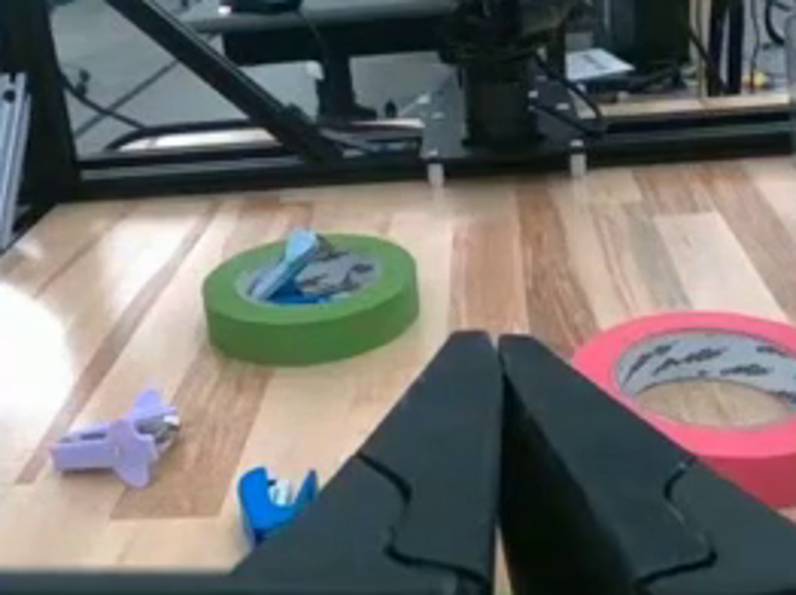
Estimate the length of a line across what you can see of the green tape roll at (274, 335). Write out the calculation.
Real span ≈ 11.0 cm
Edges: (209, 317), (413, 285)
Apparent span = √((413 − 209)² + (317 − 285)²) = 206 px
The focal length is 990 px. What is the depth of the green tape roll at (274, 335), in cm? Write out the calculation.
Depth = focal length × real span / apparent span = 990 × 11.0 / 206 = 52.9 cm
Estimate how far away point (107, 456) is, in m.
0.427
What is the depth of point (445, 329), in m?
0.528
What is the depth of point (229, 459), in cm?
42.9
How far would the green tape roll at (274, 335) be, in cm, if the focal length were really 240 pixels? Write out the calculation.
Depth = focal length × real span / apparent span = 240 × 11.0 / 206 = 12.8 cm
